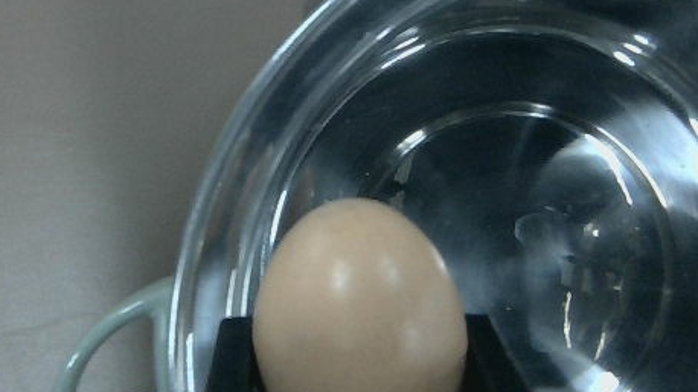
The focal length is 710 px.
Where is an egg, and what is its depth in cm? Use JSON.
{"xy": [358, 322], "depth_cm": 13.6}
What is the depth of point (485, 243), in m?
0.278
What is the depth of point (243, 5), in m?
0.321
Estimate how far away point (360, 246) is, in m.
0.146
